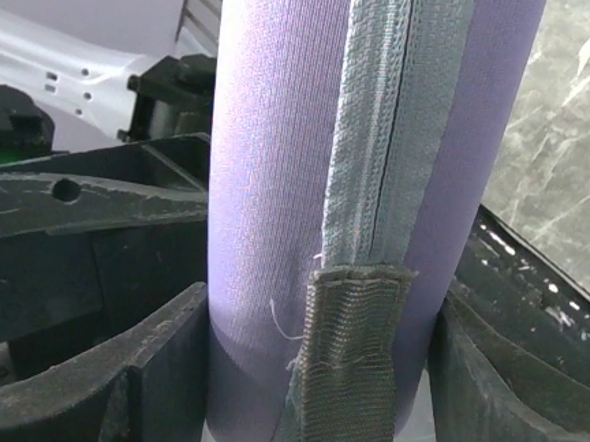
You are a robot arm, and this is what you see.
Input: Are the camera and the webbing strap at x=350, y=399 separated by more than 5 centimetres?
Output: yep
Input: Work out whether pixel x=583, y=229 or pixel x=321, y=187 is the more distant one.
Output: pixel x=583, y=229
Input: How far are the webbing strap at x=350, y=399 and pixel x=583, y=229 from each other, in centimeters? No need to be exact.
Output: 26
